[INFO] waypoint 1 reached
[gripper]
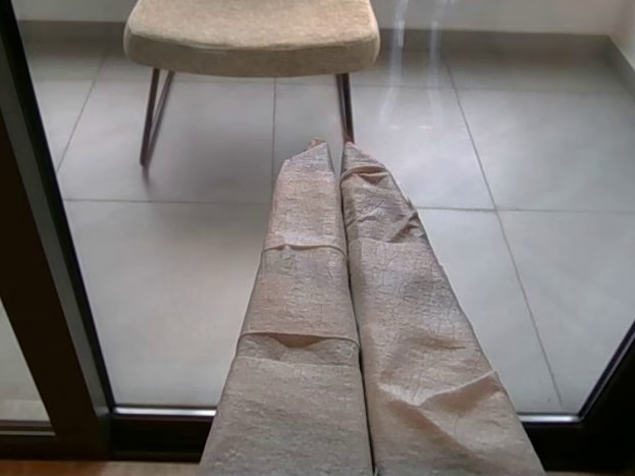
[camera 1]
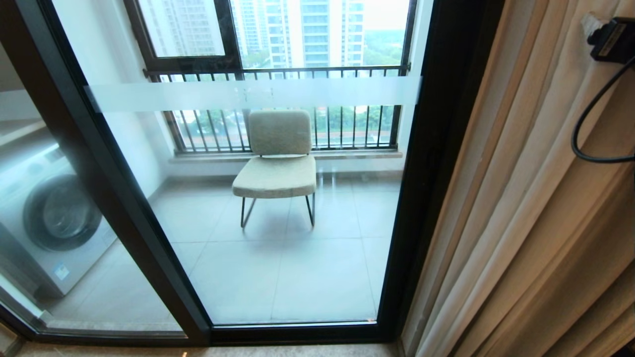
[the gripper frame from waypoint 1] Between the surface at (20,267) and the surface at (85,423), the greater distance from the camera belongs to the surface at (85,423).
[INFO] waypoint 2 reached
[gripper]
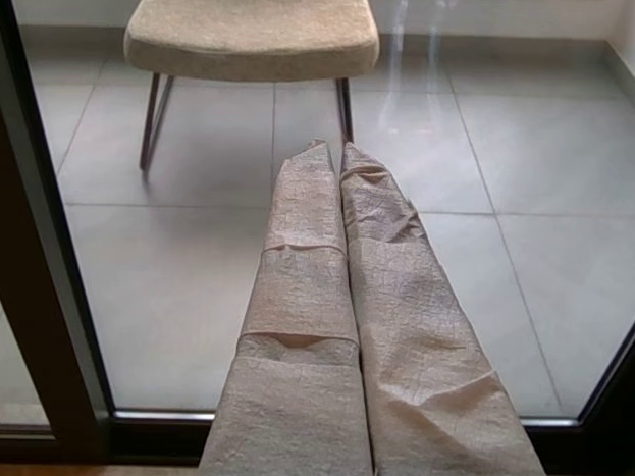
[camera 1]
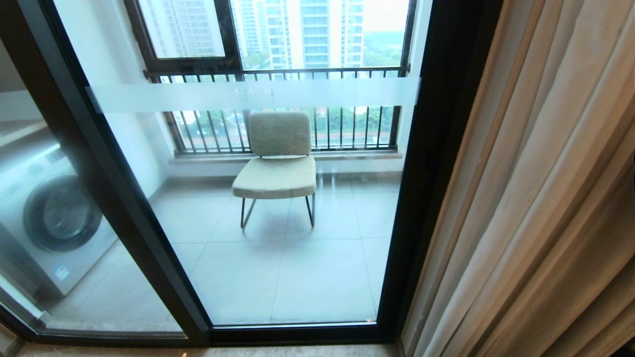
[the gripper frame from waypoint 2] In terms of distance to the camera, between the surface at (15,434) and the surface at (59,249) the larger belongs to the surface at (15,434).
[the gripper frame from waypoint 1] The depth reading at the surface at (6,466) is 1114 millimeters.
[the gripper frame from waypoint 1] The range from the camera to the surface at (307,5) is 1534 millimeters.
